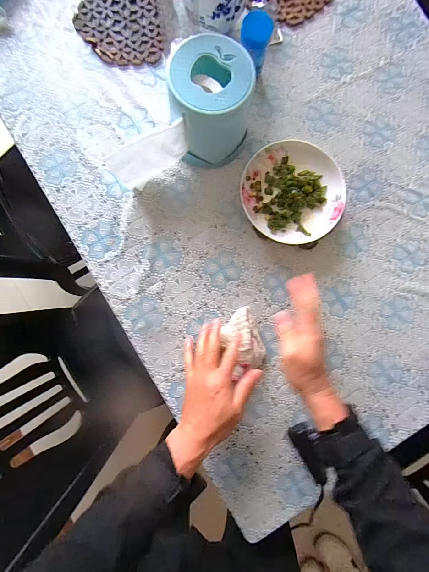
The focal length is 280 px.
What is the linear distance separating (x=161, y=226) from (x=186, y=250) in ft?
0.201

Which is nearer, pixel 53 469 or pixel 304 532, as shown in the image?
pixel 53 469

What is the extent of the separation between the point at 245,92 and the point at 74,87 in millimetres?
324

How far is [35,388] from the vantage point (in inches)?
24.11

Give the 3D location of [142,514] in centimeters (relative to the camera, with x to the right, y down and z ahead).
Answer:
(-8.1, 25.5, 31.2)

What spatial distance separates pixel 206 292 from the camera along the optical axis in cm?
48.6

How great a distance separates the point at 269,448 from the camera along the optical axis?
0.476 meters

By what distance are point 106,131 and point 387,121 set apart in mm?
514

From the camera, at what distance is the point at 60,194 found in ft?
1.587

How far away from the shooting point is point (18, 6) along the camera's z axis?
0.499 metres

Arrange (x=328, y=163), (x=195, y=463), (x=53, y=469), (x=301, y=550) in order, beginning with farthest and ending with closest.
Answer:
(x=301, y=550) → (x=53, y=469) → (x=328, y=163) → (x=195, y=463)

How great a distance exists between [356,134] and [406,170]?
0.114 meters

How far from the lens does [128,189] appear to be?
1.599 ft

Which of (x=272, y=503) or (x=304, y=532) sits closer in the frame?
(x=272, y=503)

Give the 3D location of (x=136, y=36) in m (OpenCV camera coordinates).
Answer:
(-0.140, -0.447, 0.501)

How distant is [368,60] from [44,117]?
1.982ft

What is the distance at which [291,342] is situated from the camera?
1.213 feet

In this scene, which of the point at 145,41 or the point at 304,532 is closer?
the point at 145,41

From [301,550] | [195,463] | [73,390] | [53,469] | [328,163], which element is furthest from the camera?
[301,550]

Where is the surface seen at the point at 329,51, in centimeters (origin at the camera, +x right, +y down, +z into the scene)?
(21.4, -43.8, 52.0)

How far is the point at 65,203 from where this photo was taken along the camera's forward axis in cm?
48.4

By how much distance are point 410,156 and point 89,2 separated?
2.127ft

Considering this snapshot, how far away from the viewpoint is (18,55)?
1.616 ft
